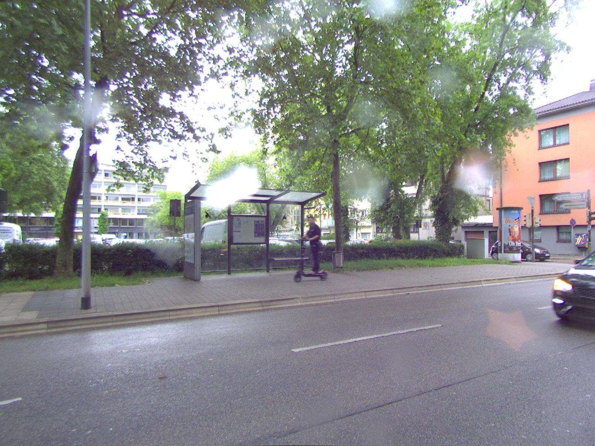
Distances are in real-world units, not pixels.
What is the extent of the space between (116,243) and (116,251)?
29 centimetres

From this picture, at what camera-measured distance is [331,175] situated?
15639 mm

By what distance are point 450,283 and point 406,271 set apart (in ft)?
6.01

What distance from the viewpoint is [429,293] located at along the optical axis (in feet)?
31.8

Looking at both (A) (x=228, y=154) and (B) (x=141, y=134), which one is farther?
(A) (x=228, y=154)

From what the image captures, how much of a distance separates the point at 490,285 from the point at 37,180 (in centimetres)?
5662

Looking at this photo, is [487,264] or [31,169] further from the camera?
[31,169]

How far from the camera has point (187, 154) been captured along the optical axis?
14.2 metres

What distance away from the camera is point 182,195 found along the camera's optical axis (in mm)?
12071

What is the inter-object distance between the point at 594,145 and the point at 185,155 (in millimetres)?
31828

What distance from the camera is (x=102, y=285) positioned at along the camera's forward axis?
361 inches

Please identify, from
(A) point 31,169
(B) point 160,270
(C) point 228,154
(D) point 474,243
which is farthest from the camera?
(A) point 31,169

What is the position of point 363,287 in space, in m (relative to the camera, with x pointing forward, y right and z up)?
(9.72, 1.76, -1.65)

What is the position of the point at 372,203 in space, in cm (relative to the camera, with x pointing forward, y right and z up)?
(2665, 550, 134)

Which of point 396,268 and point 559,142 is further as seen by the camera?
point 559,142

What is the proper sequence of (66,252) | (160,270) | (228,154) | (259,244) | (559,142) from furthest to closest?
1. (228,154)
2. (559,142)
3. (259,244)
4. (160,270)
5. (66,252)

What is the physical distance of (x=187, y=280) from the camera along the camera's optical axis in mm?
10426

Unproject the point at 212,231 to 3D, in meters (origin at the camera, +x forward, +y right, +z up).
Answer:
(17.52, -4.07, -0.41)

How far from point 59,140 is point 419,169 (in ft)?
76.1

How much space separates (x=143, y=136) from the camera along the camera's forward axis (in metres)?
14.2

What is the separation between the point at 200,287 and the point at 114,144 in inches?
364

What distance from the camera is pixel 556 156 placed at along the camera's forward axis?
31.3 meters

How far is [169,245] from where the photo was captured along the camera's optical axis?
44.5 feet
